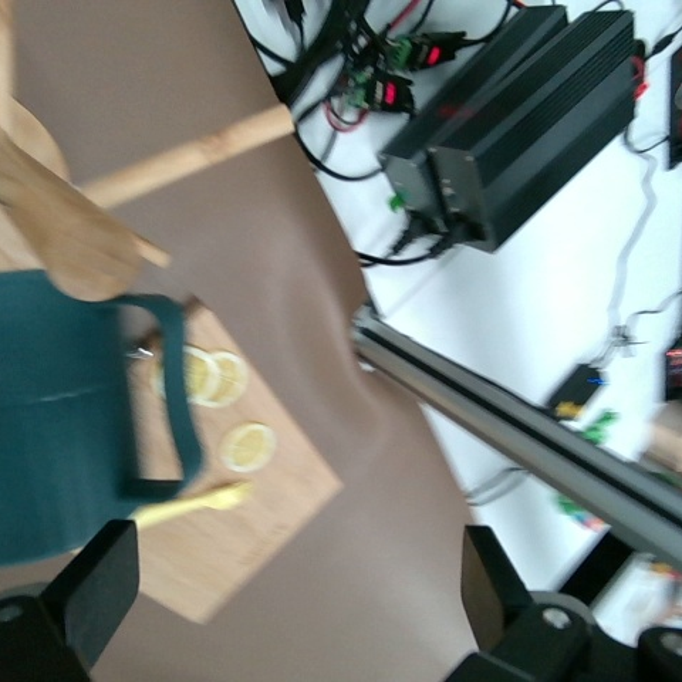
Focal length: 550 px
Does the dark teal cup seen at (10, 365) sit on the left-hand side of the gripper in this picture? yes
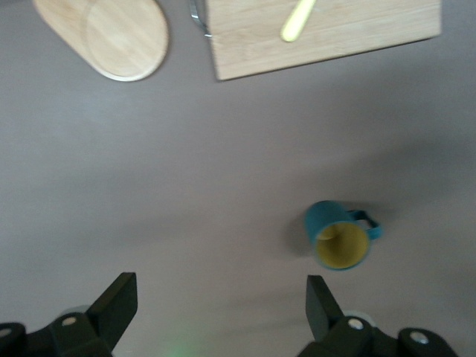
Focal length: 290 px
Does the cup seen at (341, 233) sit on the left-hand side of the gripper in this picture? no
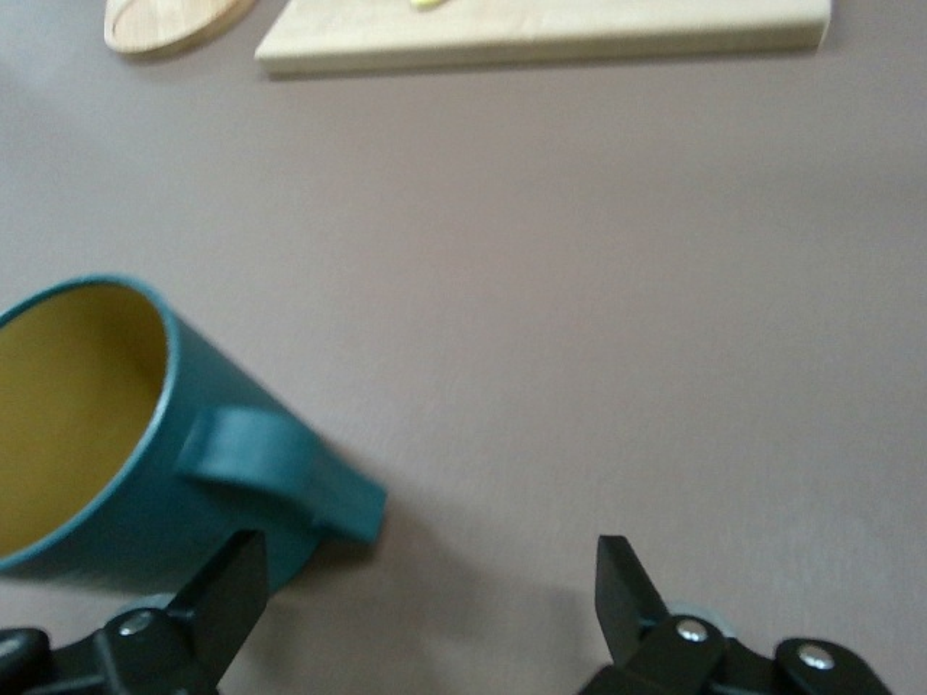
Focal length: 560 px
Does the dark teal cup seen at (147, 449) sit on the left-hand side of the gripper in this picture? yes
